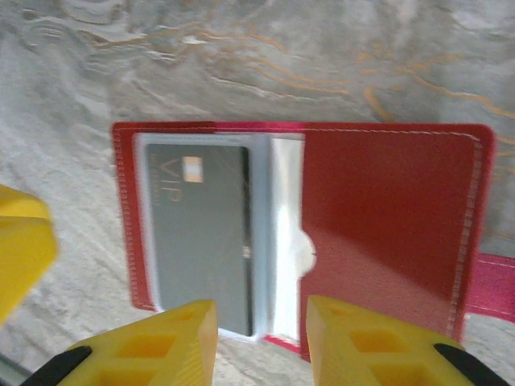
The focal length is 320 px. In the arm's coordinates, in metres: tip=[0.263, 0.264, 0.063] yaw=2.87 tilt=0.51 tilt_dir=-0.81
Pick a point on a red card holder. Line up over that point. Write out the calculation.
Red card holder: pixel (394, 192)
Going straight down, the gripper lands at: (306, 259)
Gap right in the image: about 0.033 m
Gap up in the image: about 0.031 m
Image right, in the arm's axes = (cos(yaw), sin(yaw)) = (cos(2.87), sin(2.87)) = (-0.963, 0.268)
Image up, in the arm's axes = (-sin(yaw), cos(yaw)) = (-0.268, -0.963)
Move = gap right * image right + gap up * image up = 0.033 * (-0.963, 0.268) + 0.031 * (-0.268, -0.963) = (-0.040, -0.021) m
New position = tip + move = (0.263, 0.264) + (-0.040, -0.021) = (0.223, 0.243) m
Length of the move = sqrt((-0.040)^2 + (-0.021)^2) = 0.045 m
Lined up already (within 0.02 m)? 0.045 >= 0.02, so no
